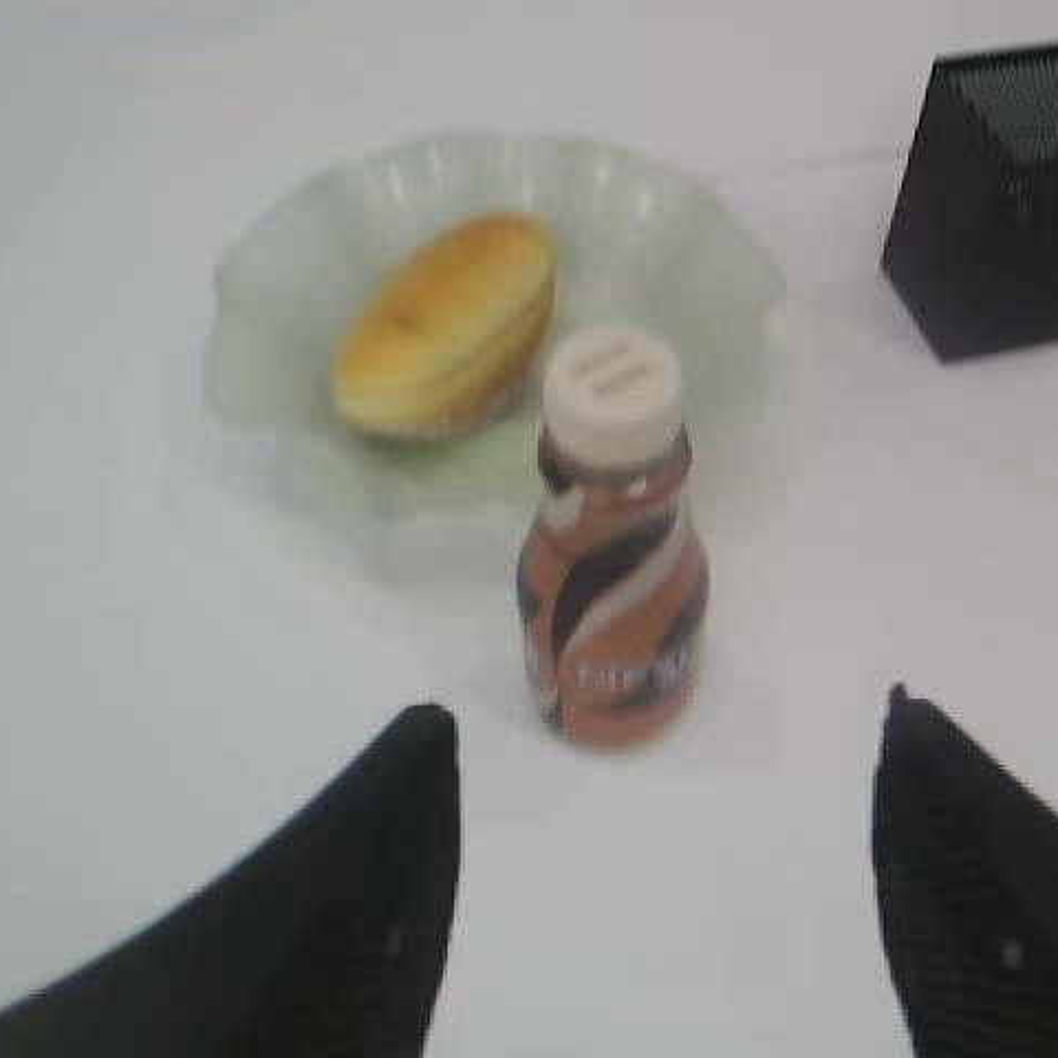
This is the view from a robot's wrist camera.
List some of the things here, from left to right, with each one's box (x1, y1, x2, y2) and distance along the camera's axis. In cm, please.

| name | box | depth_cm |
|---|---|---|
| green bowl | [203, 134, 785, 525] | 47.4 |
| yellow bread roll | [335, 214, 555, 439] | 39.3 |
| brown bottle | [518, 328, 710, 747] | 28.1 |

